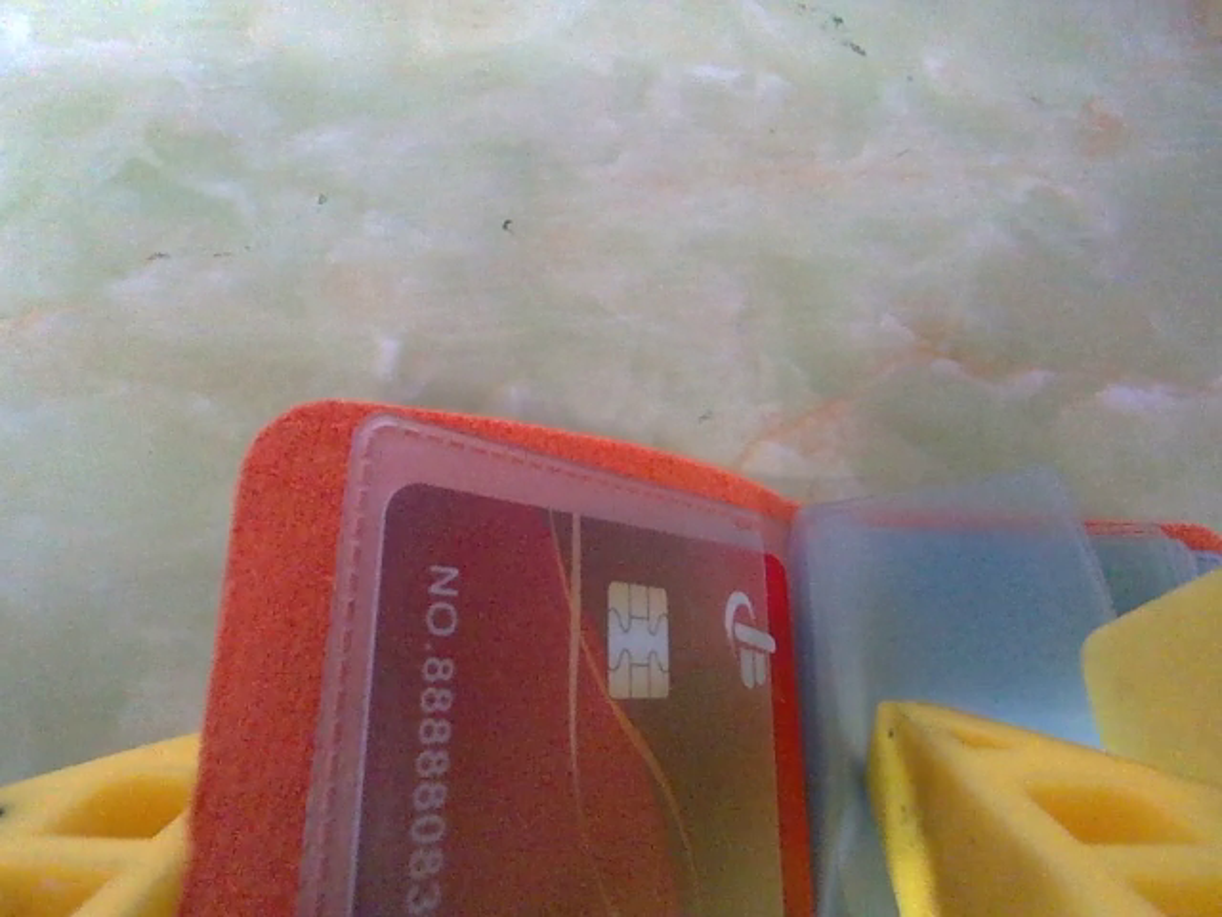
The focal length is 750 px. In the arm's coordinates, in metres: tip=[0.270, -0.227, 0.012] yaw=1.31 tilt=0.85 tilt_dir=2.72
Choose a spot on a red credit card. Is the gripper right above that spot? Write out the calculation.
Red credit card: at (573, 726)
Where the gripper would land: (619, 692)
Error right in the image ≈ -0.009 m
Error up in the image ≈ -0.004 m
Image right, in the arm's axes = (cos(yaw), sin(yaw)) = (cos(1.31), sin(1.31)) = (0.258, 0.966)
Image up, in the arm's axes = (-sin(yaw), cos(yaw)) = (-0.966, 0.258)
Move = error right · image right + error up · image up = -0.009 · (0.258, 0.966) + (-0.004) · (-0.966, 0.258) = (0.002, -0.010) m
New position = tip + move = (0.270, -0.227) + (0.002, -0.010) = (0.272, -0.237) m
Length of the move = √(0.002² + (-0.010)²) = 0.010 m
Lined up (within 0.02 m)? 0.010 < 0.02, so yes
